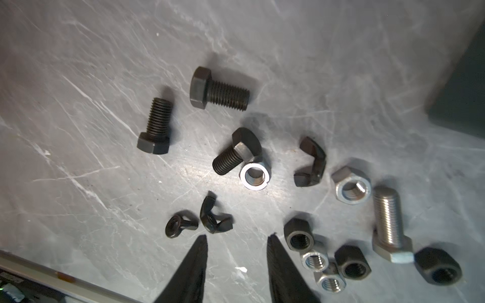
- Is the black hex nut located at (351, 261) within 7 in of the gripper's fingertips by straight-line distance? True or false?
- True.
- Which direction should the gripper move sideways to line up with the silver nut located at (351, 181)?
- Right.
